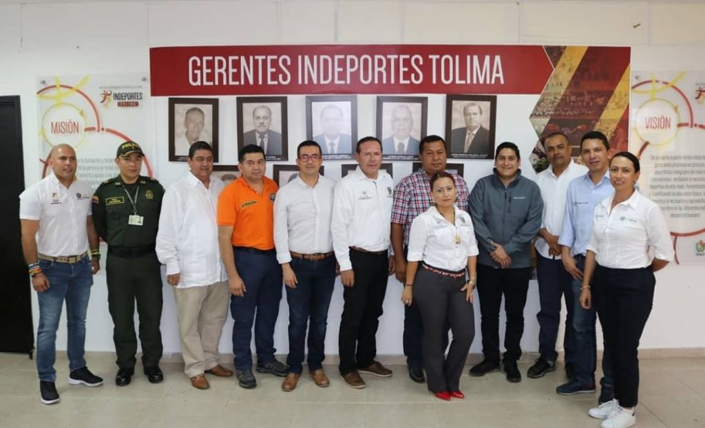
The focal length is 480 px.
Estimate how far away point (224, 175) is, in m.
3.904
